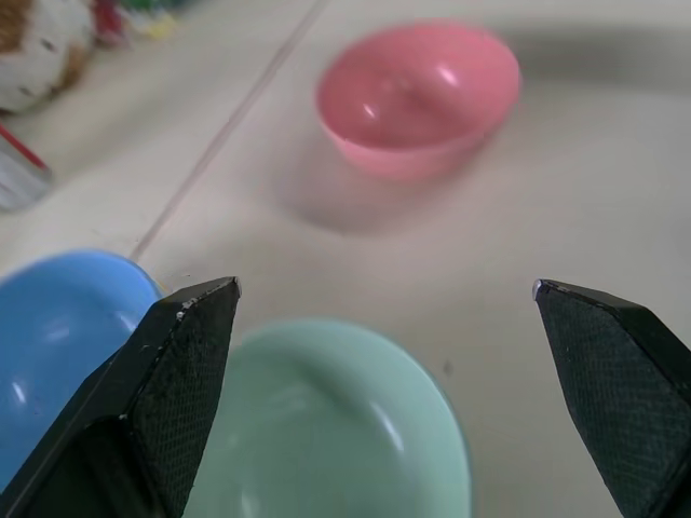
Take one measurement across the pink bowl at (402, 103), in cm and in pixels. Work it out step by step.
Real size ≈ 12.5 cm
Edges: (323, 123), (520, 74)
Size in pixels = √((520 - 323)² + (123 - 74)²) = 203 px
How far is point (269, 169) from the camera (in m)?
0.306
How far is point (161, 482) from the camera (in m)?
0.063
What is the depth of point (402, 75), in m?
0.308
